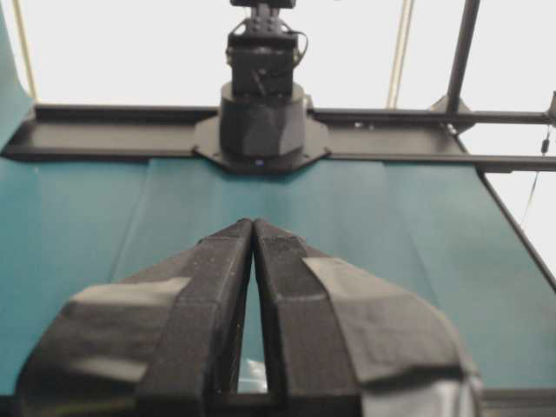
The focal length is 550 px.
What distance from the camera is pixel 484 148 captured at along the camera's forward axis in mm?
856

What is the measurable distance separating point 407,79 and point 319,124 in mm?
445

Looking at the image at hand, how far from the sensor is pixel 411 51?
1.204 meters

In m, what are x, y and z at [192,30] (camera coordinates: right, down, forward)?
(-0.169, -0.390, 1.236)

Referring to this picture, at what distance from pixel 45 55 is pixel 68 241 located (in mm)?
828

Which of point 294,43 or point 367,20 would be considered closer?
point 294,43

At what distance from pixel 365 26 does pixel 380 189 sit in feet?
1.907

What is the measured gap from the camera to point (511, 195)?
736 mm

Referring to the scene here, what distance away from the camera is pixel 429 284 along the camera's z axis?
571mm

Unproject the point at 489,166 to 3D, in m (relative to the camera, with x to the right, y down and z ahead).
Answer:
(0.318, -0.056, 0.792)

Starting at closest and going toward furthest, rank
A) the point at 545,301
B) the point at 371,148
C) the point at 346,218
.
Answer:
the point at 545,301 < the point at 346,218 < the point at 371,148

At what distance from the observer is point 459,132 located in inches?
35.55

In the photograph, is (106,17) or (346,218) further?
(106,17)

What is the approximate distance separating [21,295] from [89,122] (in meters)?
0.435

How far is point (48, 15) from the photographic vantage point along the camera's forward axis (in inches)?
49.13

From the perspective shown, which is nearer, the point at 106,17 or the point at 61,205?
the point at 61,205

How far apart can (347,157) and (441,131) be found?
0.649 ft

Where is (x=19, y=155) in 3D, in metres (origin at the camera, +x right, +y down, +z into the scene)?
(-0.362, -0.072, 0.804)

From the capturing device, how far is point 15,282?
57.0 cm

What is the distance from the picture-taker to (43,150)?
0.807 m

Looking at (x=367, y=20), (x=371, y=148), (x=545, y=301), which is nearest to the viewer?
(x=545, y=301)

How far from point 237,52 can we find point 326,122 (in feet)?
0.870

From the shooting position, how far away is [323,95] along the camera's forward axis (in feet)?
4.188
